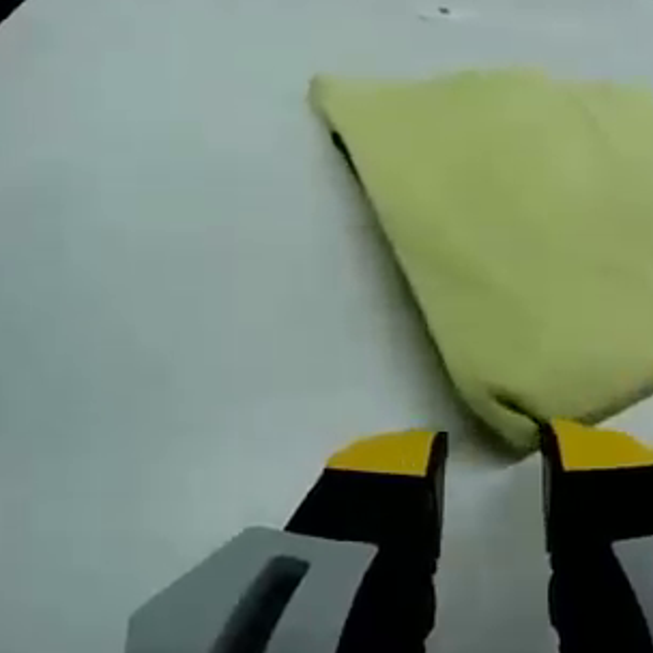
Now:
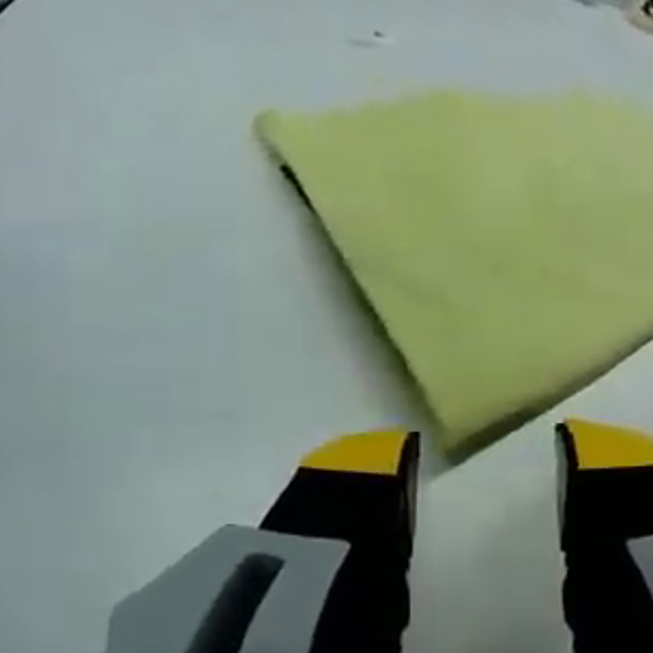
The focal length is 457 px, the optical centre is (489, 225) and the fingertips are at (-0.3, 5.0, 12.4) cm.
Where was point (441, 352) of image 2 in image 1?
[494, 352]
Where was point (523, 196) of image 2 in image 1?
[584, 190]
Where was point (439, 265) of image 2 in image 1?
[498, 256]
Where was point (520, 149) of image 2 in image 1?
[590, 140]
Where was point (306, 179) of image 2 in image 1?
[356, 150]
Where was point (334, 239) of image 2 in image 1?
[381, 218]
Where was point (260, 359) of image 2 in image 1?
[290, 346]
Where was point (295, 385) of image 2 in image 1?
[327, 377]
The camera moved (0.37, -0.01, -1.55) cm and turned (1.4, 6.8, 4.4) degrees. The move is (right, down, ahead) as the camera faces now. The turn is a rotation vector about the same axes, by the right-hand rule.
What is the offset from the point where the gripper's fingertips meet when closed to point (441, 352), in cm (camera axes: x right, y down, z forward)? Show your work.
Match in image 1: (494, 352)
Lens distortion: small
Corrected for the turn = (494, 352) rotated by (-1.4, -6.8, -4.4) degrees = (450, 366)
Shift in y = 366 - 352 = 14 px
Pixels from centre = 366 - 225 = 141 px
Depth = (focal length · move down - pixels from centre · move ahead) / shift = (457 · (-0.01) - 141 · (-1.55)) / 14 = (-4.57 - (-218.55)) / 14 = 213.98 / 14 = 15.3 cm
Right of the camera = (x - centre x) · depth / focal length = (441 - 489) · 15.3 / 457 = -1.6 cm
Down from the camera = (y - centre y) · depth / focal length = (352 - 225) · 15.3 / 457 = 4.3 cm
Offset = (right, down, depth) - fingertips = (-1.6, 4.3, 15.3) - (-0.3, 5.0, 12.4) = (-1.3, -0.7, 2.9) cm
Between the fingers? no
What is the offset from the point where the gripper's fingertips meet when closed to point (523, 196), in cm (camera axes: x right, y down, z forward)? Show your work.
Match in image 1: (584, 190)
Lens distortion: small
Corrected for the turn = (584, 190) rotated by (-1.4, -6.8, -4.4) degrees = (526, 197)
Shift in x = 526 - 523 = 3 px, too small to triangulate
Depth ≈ 25.6 cm
Right of the camera = (x - centre x) · depth / focal length = (523 - 489) · 25.6 / 457 = 1.9 cm
Down from the camera = (y - centre y) · depth / focal length = (196 - 225) · 25.6 / 457 = -1.6 cm
Offset = (right, down, depth) - fingertips = (1.9, -1.6, 25.6) - (-0.3, 5.0, 12.4) = (2.2, -6.6, 13.2) cm
Between the fingers? no
